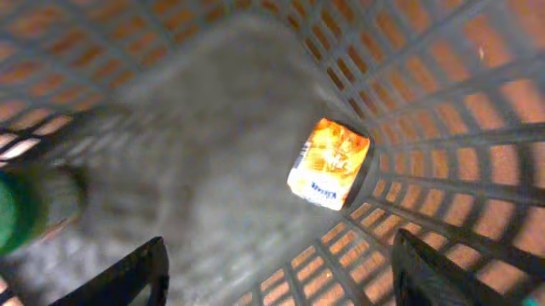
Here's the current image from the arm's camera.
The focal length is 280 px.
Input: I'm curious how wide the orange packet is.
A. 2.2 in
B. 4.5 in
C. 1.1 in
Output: A
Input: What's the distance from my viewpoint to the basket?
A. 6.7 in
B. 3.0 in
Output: A
